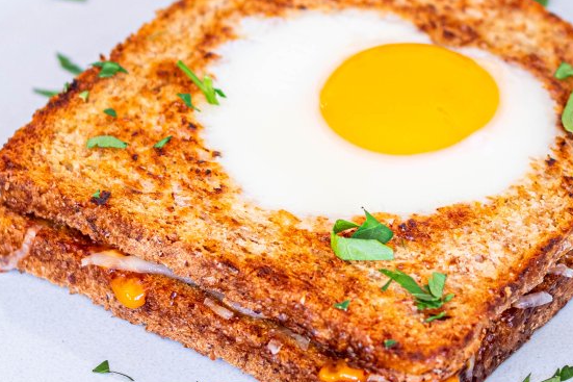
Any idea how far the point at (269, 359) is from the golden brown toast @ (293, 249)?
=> 2.2 cm
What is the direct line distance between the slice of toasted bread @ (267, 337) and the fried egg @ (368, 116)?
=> 5.2 cm
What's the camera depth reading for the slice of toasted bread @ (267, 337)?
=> 45.9 cm
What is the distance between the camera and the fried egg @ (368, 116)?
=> 48.5 cm
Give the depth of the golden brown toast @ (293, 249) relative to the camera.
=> 46.4 cm
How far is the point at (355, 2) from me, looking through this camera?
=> 52.5 cm
